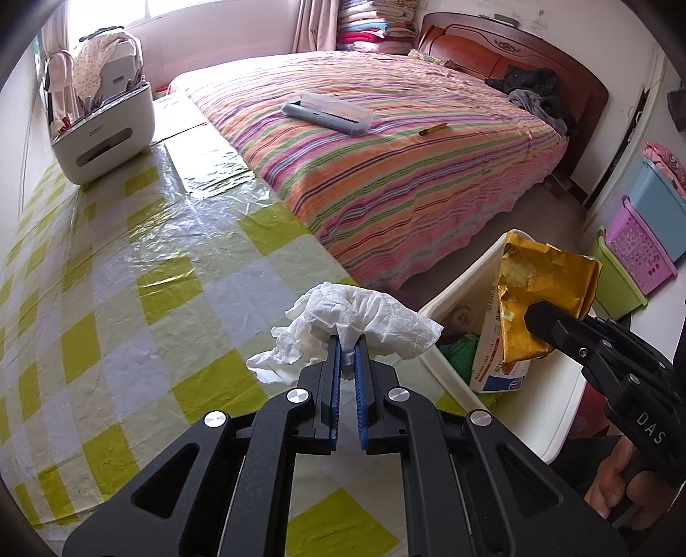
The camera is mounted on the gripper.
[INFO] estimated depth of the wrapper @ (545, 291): 0.107 metres.
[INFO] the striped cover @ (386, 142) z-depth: 0.350 metres.
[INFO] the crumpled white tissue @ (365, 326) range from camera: 0.119 metres.
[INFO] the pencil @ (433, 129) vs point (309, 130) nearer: Point (309, 130).
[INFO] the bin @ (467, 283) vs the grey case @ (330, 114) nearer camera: The bin.
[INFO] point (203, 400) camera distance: 0.138 metres.
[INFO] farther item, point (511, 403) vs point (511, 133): Point (511, 133).
